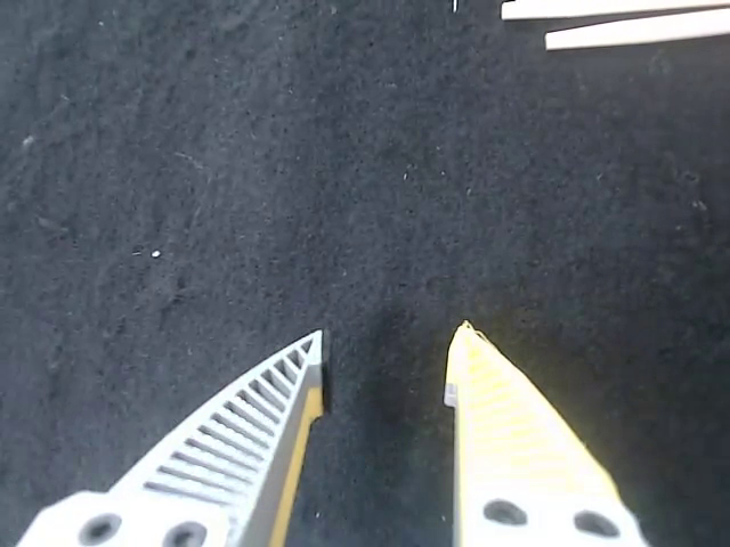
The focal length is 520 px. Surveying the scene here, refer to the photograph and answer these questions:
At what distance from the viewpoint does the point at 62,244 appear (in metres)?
0.166

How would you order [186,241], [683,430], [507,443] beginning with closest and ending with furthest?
[507,443], [683,430], [186,241]

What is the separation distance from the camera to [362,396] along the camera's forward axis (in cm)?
14.0

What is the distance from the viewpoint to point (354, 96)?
0.489ft

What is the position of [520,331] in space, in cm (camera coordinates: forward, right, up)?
(13.3, 4.3, -1.6)

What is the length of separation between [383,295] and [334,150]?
0.044 metres

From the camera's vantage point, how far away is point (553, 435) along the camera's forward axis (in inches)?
3.49

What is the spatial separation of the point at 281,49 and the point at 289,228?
2.14 inches

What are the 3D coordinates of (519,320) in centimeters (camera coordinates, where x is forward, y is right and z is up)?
(13.3, 4.3, -1.4)

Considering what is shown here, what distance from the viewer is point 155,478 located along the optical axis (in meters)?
0.081

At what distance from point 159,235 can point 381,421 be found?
0.283 ft

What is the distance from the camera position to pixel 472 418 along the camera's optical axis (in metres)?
0.097

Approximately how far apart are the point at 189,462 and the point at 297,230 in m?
0.077

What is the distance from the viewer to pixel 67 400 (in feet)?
0.523

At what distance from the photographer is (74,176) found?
6.59 inches

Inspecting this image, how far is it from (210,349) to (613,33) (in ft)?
0.451

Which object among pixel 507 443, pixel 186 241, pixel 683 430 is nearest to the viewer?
pixel 507 443

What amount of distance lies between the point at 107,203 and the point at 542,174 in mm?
129

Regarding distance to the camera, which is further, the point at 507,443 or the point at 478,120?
the point at 478,120

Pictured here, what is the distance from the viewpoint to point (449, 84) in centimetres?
14.3

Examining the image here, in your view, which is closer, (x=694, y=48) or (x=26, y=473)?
(x=694, y=48)

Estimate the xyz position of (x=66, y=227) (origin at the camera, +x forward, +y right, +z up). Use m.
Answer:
(0.166, -0.091, 0.013)

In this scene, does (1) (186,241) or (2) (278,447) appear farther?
(1) (186,241)
